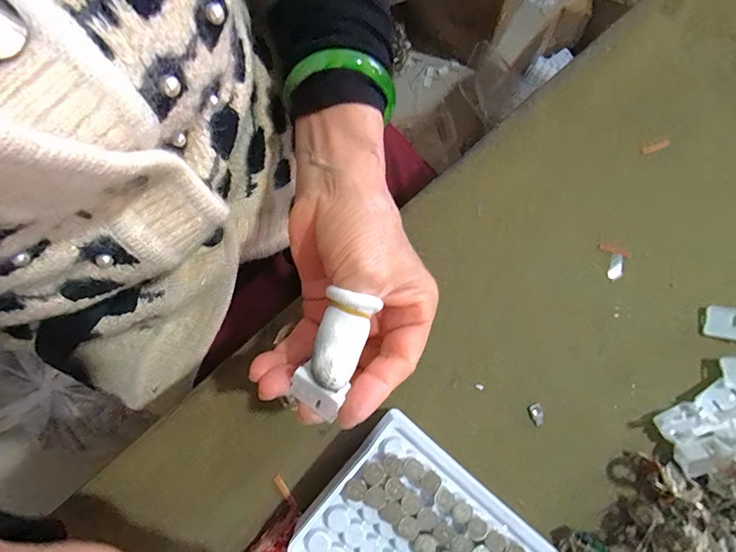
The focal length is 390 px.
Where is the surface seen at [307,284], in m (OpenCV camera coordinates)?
(-0.034, 0.005, 0.223)

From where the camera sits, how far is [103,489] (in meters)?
0.245

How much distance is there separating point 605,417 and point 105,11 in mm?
331

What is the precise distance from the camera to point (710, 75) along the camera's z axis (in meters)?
0.293

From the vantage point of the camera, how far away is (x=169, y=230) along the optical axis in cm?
20.6

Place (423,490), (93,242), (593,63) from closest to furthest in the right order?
(93,242), (423,490), (593,63)

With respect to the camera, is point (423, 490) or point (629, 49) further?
point (629, 49)

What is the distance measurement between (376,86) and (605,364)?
236mm

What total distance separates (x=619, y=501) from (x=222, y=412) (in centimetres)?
26.1

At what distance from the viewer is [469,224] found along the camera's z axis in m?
0.274

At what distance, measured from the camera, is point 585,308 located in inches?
10.49

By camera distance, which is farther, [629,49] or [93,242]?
[629,49]

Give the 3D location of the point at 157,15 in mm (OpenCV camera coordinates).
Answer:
(-78, -97, 145)

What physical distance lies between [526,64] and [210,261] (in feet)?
2.867

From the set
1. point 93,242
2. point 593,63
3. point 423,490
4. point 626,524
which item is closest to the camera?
point 93,242

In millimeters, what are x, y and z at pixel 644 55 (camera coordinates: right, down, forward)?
(207, -165, 292)

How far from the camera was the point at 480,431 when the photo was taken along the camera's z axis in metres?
0.253

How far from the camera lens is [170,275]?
0.274 metres

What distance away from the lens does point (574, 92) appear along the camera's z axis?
295 mm

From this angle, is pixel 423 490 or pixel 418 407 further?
pixel 418 407

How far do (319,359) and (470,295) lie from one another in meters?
0.130

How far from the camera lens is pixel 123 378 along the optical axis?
1.077ft

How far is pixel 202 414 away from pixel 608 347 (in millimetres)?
273
